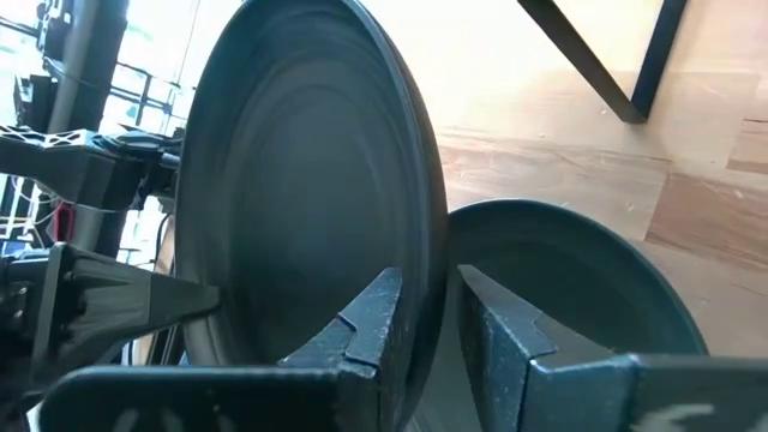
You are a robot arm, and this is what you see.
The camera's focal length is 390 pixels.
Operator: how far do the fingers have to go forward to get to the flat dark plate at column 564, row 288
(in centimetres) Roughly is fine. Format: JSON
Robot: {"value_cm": 10}
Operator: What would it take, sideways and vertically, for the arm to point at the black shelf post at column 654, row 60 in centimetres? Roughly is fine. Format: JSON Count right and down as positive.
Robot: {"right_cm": 13, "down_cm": -6}
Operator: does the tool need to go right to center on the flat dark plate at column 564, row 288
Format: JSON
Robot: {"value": true}
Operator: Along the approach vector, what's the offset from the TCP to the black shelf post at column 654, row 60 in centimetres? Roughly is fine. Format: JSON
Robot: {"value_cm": 13}
